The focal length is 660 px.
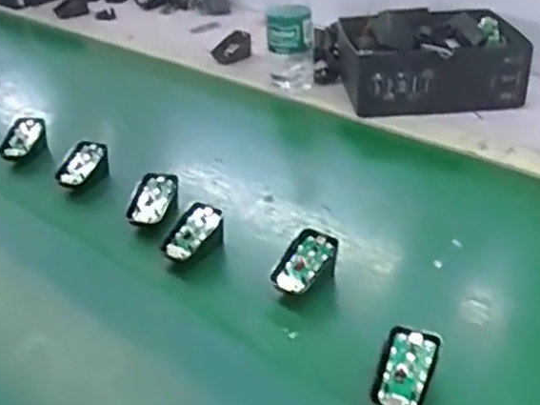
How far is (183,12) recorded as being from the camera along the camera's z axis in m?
1.41

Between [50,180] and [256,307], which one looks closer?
[256,307]

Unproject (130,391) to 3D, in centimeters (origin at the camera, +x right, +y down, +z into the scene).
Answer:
(-11.4, 15.5, 55.4)

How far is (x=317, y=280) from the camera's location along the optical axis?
633 mm

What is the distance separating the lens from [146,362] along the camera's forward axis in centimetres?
56.3

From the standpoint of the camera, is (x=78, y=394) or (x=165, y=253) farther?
(x=165, y=253)

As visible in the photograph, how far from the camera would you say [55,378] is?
0.57 m

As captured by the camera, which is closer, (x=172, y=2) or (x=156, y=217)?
(x=156, y=217)

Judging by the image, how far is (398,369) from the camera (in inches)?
20.04

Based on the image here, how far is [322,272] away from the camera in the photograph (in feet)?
2.07

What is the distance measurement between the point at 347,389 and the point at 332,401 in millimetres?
16

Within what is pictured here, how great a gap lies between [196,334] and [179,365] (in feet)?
0.10

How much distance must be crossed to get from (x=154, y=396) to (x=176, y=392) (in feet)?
0.06

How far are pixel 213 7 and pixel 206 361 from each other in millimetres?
1035

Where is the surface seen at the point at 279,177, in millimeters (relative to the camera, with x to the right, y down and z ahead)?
(15, -39, 1049)

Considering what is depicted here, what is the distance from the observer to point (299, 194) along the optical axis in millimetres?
1034

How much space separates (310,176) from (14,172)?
1.371 feet

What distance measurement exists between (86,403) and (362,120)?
20.05 inches

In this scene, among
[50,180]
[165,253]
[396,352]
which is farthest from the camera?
[50,180]

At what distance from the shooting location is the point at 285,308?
614mm

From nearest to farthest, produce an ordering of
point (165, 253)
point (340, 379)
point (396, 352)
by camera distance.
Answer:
point (396, 352) < point (340, 379) < point (165, 253)

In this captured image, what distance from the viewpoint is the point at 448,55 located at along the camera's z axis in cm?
87.4

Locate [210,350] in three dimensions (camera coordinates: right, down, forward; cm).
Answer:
(-5.0, 12.5, 56.6)
